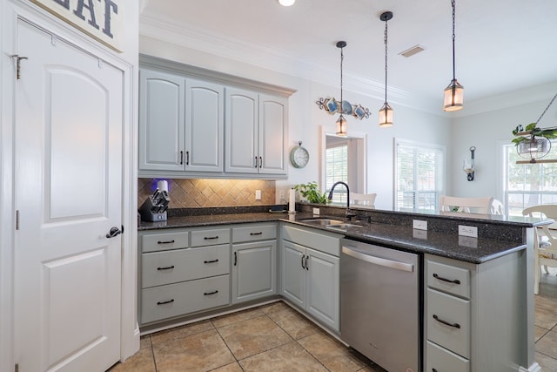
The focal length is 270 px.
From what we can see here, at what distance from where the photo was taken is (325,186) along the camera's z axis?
4.25 meters

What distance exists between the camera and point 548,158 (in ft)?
15.7

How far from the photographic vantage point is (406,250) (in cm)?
168

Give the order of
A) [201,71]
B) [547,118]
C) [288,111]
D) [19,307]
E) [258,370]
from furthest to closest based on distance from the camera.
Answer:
[547,118] > [288,111] > [201,71] > [258,370] > [19,307]

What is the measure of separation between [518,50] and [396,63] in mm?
1478

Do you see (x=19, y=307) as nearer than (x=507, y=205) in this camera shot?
Yes

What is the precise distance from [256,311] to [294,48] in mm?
3156

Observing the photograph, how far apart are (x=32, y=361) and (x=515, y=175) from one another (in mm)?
7016

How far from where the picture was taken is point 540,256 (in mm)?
3184

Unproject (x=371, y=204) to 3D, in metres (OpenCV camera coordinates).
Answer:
(1.29, 0.25, 3.81)

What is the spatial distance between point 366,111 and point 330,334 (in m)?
3.52

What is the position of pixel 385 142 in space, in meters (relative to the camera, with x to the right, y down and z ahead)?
(1.90, -0.77, 4.85)

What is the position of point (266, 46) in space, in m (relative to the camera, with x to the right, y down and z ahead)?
(-0.15, -1.77, 3.48)

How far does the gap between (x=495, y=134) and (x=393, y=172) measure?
7.70ft

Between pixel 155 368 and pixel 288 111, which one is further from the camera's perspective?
pixel 288 111

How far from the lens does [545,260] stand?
123 inches

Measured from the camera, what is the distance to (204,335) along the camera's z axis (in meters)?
2.32

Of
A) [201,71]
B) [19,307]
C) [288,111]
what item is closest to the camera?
[19,307]

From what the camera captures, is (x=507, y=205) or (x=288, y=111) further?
(x=507, y=205)

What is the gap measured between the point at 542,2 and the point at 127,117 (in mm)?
3892

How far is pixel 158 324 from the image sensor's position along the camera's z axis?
238 cm

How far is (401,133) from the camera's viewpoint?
5109 millimetres

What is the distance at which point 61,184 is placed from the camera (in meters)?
1.59
